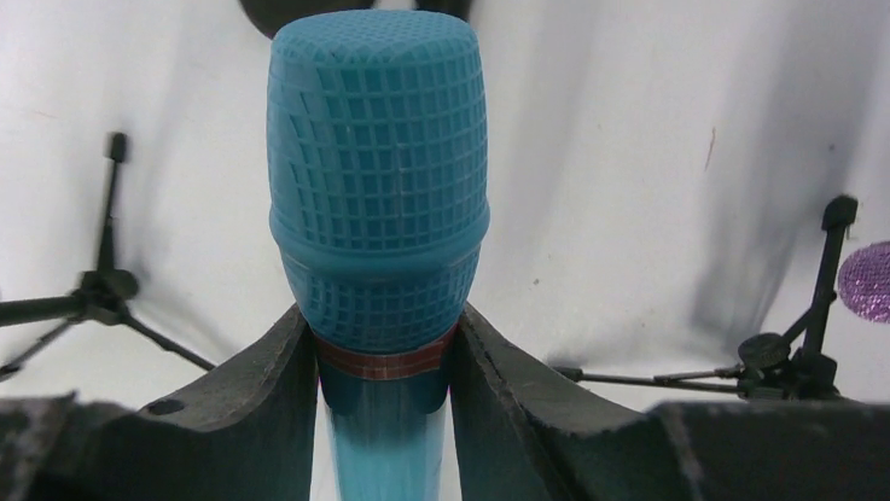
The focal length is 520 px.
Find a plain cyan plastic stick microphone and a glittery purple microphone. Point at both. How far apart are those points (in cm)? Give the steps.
Plain cyan plastic stick microphone: pixel (377, 99), depth ~ 7.9 cm
Glittery purple microphone: pixel (867, 268), depth ~ 23.7 cm
Gap across the image ~ 22.5 cm
Depth gap = 23.7 - 7.9 = 15.8 cm
Total distance = sqrt(gap across the image**2 + depth gap**2) = sqrt(22.5**2 + 15.8**2) = 27.5 cm
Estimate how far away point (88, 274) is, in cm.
35.5
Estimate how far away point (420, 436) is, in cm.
12.5
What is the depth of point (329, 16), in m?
0.090
